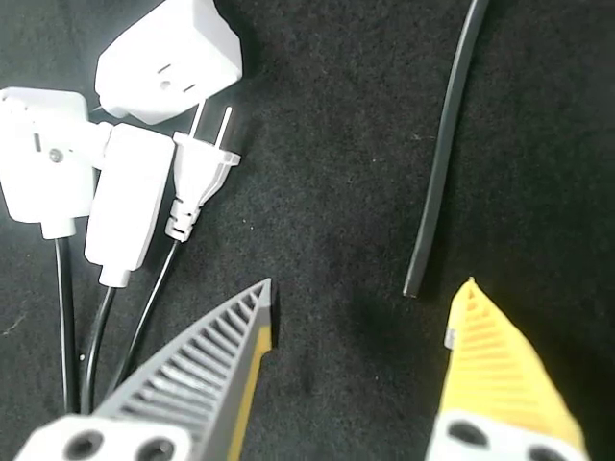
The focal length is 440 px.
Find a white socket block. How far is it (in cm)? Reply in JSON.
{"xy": [167, 58], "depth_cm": 15.3}
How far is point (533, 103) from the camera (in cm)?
13.0
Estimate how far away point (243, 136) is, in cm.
16.9
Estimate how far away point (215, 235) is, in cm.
16.9
